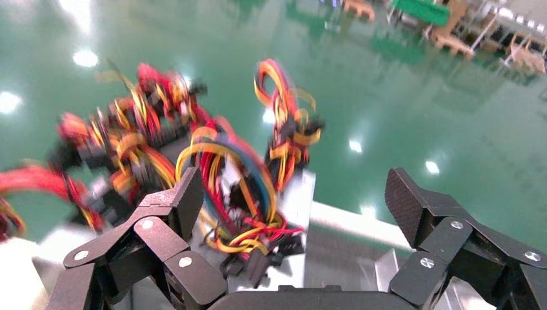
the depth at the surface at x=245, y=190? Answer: Around 26.6 cm
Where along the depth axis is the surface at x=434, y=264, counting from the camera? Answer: Around 7.9 cm
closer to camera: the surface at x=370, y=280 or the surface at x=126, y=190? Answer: The surface at x=126, y=190
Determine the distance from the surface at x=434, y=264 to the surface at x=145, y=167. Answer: Around 21.2 cm
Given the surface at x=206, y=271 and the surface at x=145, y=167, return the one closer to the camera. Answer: The surface at x=206, y=271
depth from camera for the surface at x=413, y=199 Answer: Around 11.9 cm
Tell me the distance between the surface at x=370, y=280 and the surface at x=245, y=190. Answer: Around 25.5 cm
